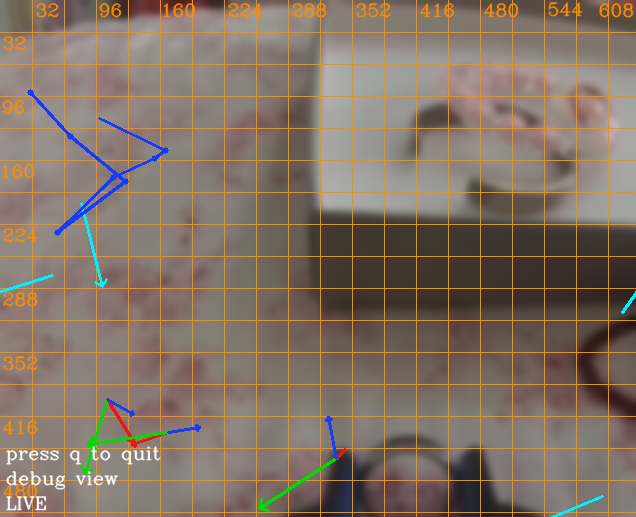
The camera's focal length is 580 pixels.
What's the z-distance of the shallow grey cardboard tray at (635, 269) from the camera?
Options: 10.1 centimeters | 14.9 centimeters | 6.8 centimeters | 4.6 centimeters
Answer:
14.9 centimeters
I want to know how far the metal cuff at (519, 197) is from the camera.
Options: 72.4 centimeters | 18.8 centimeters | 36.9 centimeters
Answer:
18.8 centimeters
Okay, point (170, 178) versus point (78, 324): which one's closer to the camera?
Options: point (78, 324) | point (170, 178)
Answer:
point (78, 324)
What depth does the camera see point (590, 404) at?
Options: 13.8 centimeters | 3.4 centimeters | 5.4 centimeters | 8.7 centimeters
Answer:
13.8 centimeters
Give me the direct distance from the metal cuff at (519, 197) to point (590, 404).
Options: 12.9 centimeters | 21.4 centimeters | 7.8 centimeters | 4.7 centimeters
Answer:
7.8 centimeters
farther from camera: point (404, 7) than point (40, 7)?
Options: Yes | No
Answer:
No
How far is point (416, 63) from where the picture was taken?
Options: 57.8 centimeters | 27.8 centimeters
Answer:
27.8 centimeters
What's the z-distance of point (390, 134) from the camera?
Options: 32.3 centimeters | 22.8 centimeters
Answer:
22.8 centimeters
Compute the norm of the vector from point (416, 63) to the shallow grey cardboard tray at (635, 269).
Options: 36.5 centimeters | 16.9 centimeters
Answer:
16.9 centimeters
